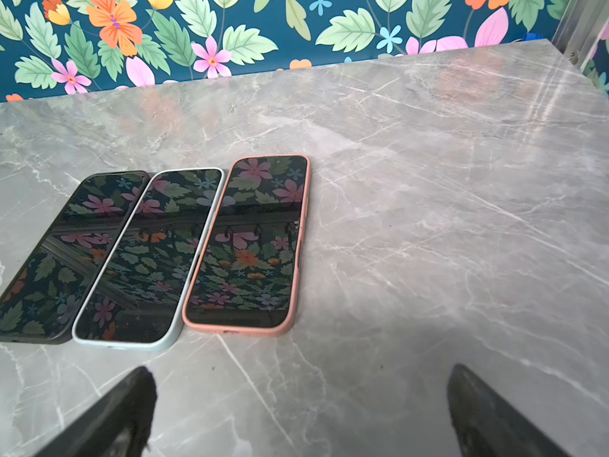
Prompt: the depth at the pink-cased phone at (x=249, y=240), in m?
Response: Depth: 0.217m.

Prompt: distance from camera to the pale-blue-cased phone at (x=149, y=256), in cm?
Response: Depth: 22.0cm.

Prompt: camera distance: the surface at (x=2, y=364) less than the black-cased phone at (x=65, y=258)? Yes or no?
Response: Yes

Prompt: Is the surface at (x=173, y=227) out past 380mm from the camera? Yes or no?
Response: No

